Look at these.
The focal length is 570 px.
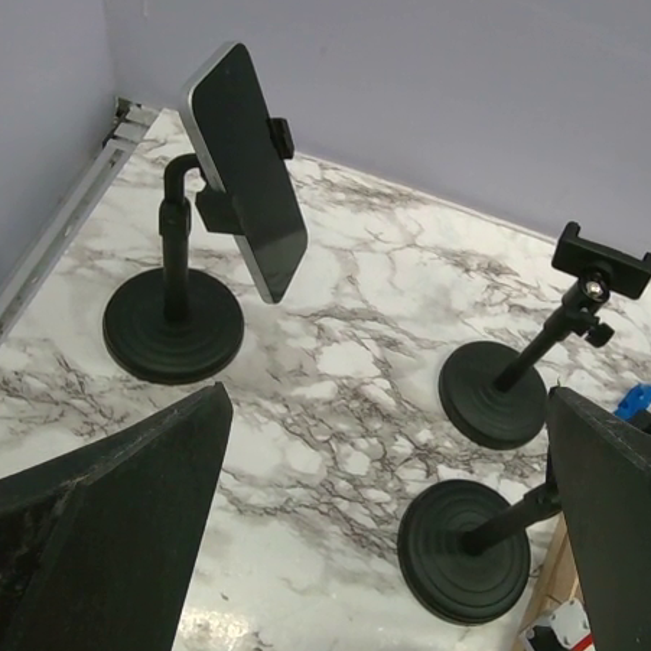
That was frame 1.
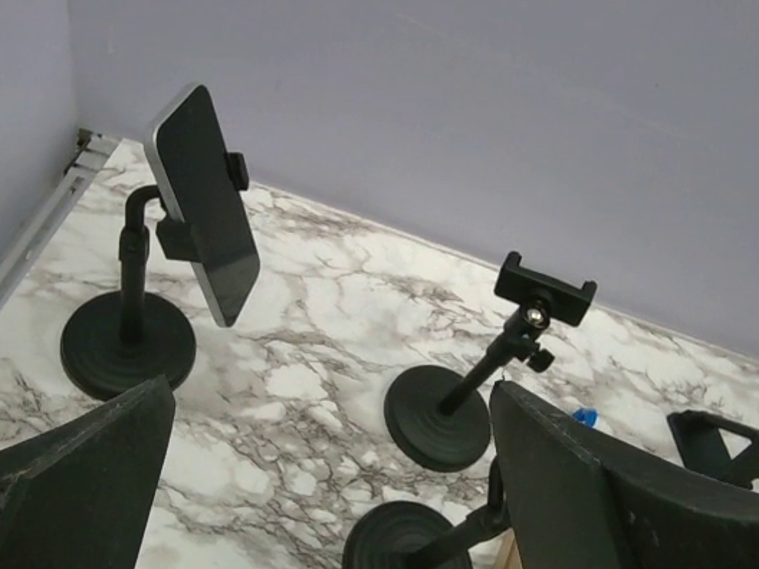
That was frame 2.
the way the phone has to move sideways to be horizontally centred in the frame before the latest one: right.
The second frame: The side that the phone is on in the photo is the left.
